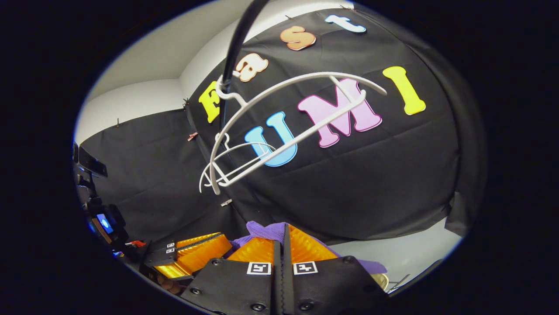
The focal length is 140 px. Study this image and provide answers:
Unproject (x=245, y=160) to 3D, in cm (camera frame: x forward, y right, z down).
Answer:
(89.1, -22.7, -0.5)

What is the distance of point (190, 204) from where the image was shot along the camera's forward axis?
2.738 ft

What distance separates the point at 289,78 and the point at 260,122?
326 millimetres

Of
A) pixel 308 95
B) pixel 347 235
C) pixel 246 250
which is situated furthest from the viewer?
pixel 347 235

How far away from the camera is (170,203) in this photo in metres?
0.719

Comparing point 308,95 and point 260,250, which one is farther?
point 308,95

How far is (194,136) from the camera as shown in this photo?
3.352ft

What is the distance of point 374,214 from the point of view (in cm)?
70.0

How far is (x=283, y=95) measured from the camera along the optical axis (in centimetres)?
65.7

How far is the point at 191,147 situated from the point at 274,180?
0.777 metres

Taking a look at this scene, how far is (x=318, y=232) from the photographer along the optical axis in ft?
2.989

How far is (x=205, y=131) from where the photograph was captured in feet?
3.198

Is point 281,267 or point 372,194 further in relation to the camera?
point 372,194

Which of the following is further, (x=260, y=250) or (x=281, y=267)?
(x=260, y=250)

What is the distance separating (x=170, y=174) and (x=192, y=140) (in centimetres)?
38.5

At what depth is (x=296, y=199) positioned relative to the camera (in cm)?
85.1

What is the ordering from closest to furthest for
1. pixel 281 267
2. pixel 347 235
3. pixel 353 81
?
pixel 281 267 < pixel 353 81 < pixel 347 235

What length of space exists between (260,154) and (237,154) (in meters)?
0.189

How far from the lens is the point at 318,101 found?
0.575m

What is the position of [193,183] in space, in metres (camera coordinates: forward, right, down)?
(0.920, -0.675, 0.197)

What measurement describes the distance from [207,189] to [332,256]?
1.100 meters

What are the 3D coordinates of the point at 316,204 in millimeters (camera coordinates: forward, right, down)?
(813, 222, 306)

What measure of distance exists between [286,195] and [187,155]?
2.825ft
